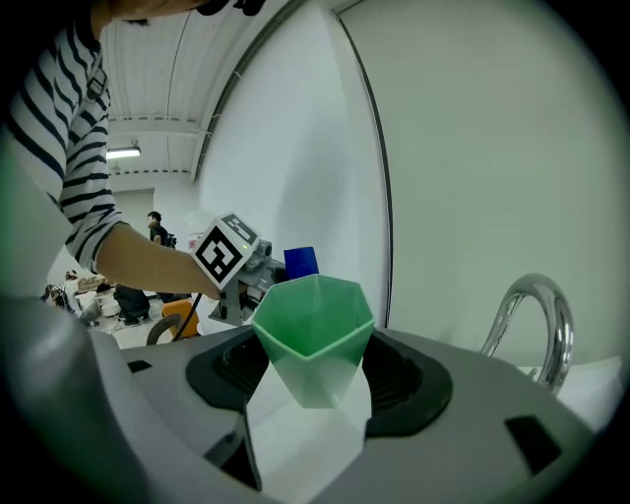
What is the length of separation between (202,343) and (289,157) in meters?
0.527

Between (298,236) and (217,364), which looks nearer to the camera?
(217,364)

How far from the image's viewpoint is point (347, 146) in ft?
0.975

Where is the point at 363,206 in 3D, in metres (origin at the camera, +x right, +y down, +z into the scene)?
(0.113, -0.104, 0.326)

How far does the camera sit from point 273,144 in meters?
0.508

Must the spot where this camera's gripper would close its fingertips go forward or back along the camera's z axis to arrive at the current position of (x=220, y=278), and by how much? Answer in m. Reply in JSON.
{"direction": "forward", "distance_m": 0.055}

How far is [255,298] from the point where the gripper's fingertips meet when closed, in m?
0.109

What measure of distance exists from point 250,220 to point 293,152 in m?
0.404

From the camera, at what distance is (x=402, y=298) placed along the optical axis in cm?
38.3

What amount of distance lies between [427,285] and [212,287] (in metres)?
0.475

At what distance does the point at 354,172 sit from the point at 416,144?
8.76 inches

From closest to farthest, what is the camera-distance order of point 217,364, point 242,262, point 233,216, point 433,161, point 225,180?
point 217,364, point 242,262, point 233,216, point 433,161, point 225,180

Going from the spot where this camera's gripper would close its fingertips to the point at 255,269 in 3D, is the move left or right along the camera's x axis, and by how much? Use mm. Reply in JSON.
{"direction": "left", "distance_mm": 74}

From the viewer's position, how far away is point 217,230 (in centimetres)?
15.6

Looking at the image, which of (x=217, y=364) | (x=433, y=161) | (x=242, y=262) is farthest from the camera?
(x=433, y=161)

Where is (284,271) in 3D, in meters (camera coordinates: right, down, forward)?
(-0.047, 0.032, 0.231)

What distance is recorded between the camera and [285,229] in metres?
0.490

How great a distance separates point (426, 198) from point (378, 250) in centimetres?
19.4

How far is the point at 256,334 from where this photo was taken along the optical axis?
2.79 inches

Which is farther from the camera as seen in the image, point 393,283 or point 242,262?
point 393,283

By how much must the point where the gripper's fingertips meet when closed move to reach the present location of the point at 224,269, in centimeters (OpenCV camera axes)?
(-9.9, -3.2, 5.4)

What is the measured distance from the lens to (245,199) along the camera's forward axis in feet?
2.367

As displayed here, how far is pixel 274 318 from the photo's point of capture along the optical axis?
0.093 m

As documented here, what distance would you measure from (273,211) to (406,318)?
574mm

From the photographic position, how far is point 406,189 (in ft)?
1.143

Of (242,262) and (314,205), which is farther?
(314,205)

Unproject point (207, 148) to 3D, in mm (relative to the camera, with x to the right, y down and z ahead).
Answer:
(-1845, -1774, 1918)
